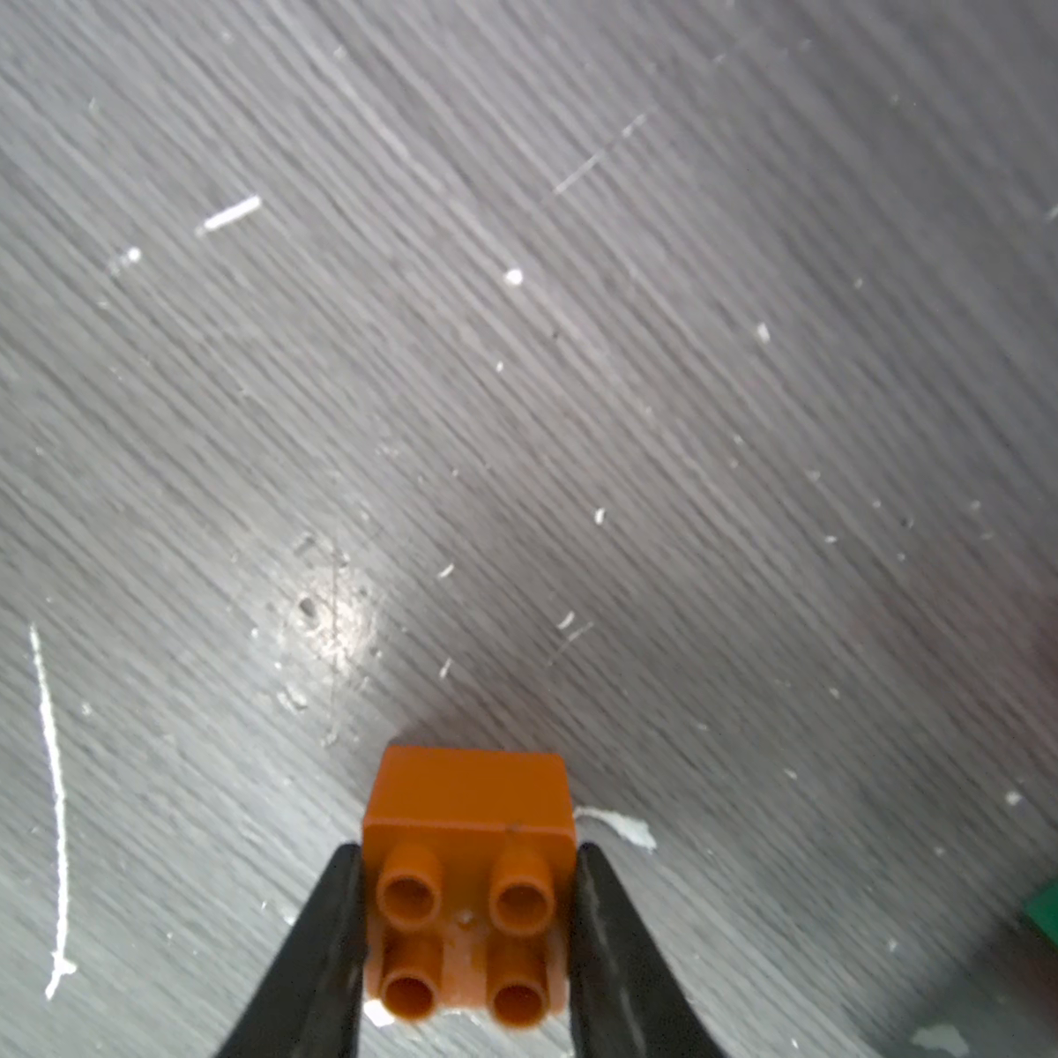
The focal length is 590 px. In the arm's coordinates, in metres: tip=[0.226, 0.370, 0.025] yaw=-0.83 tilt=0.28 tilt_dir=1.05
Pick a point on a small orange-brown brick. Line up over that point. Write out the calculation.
Small orange-brown brick: at (472, 804)
Where the gripper would land: (478, 871)
Gap right in the picture ≈ -0.001 m
Gap up in the picture ≈ 0.015 m
Picture right, in the arm's axes = (cos(yaw), sin(yaw)) = (cos(-0.83), sin(-0.83)) = (0.675, -0.738)
Picture up, in the arm's axes = (-sin(yaw), cos(yaw)) = (0.738, 0.675)
Move = gap right · picture right + gap up · picture up = -0.001 · (0.675, -0.738) + 0.015 · (0.738, 0.675) = (0.010, 0.011) m
Goal = tip + move = (0.226, 0.370) + (0.010, 0.011) = (0.236, 0.381) m
Length of the move = √(0.010² + 0.011²) = 0.015 m
Lined up to begin with (within 0.02 m)? 0.015 < 0.02, so yes
